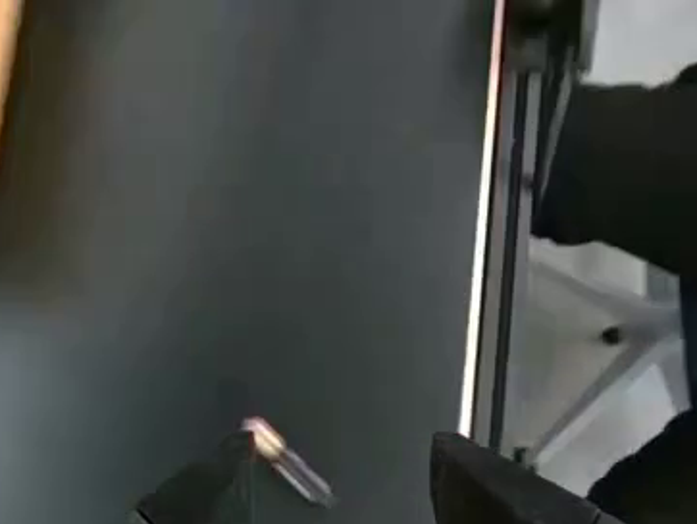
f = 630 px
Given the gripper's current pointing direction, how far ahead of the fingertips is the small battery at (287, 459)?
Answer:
13.7 cm
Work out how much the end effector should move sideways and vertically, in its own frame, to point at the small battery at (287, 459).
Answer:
Left by 0.9 cm, then down by 7.7 cm
